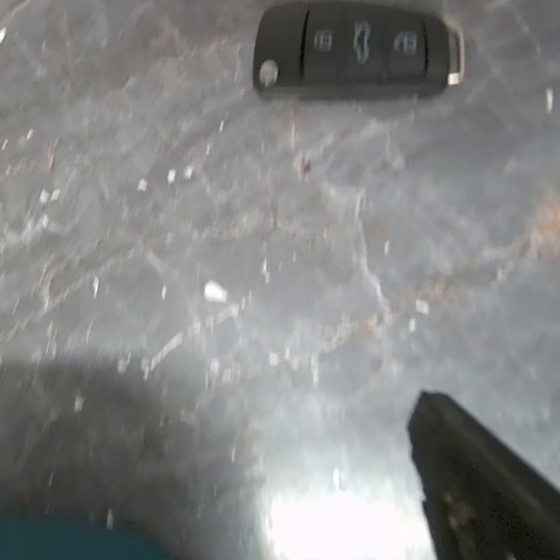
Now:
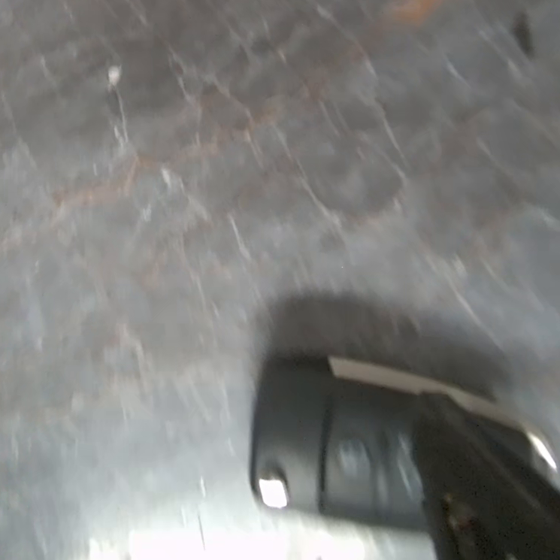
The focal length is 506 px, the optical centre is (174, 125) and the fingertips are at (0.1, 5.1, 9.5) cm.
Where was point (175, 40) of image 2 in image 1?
out of view
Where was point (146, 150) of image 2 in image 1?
out of view
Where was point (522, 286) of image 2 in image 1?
out of view
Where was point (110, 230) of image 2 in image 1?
out of view
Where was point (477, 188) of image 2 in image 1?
out of view
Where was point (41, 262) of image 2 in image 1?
out of view
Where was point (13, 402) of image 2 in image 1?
[84, 88]
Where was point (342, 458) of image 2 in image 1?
[316, 41]
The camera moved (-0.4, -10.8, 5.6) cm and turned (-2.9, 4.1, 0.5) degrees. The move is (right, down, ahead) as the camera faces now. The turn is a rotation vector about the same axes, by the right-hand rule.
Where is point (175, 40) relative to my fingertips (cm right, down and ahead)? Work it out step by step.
Match in image 1: out of view, so can't triangulate
Depth ≈ 14.9 cm
Right of the camera ≈ 0.0 cm
Down from the camera ≈ -2.3 cm
Offset = (right, down, depth) − fingertips = (0.0, -2.3, 14.9) − (0.1, 5.1, 9.5) = (-0.1, -7.4, 5.4) cm
Between the fingers? no
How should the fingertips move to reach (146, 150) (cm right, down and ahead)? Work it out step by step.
Match in image 1: out of view, so can't triangulate
Depth ≈ 15.1 cm
Right of the camera = (x − centre x) × depth ÷ focal length = (146 − 174) × 15.1 ÷ 506 = -0.8 cm
Down from the camera = (y − centre y) × depth ÷ focal length = (150 − 125) × 15.1 ÷ 506 = 0.7 cm
Offset = (right, down, depth) − fingertips = (-0.8, 0.7, 15.1) − (0.1, 5.1, 9.5) = (-0.9, -4.4, 5.6) cm
Between the fingers? no
